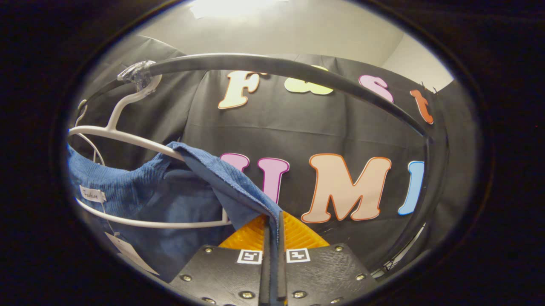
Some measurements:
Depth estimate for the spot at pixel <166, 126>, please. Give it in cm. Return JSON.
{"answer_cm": 52.0}
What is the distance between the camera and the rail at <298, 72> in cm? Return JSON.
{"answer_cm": 8.7}
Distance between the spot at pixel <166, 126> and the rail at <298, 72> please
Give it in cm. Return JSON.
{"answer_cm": 72.7}
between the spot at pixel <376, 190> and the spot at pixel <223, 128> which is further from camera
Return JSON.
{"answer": "spot at pixel <223, 128>"}
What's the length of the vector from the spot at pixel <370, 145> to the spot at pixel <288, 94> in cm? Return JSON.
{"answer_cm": 42.5}
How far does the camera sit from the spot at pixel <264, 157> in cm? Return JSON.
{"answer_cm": 50.8}
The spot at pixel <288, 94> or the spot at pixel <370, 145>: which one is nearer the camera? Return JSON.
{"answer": "spot at pixel <370, 145>"}
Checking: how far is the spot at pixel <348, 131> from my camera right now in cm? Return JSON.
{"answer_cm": 46.4}
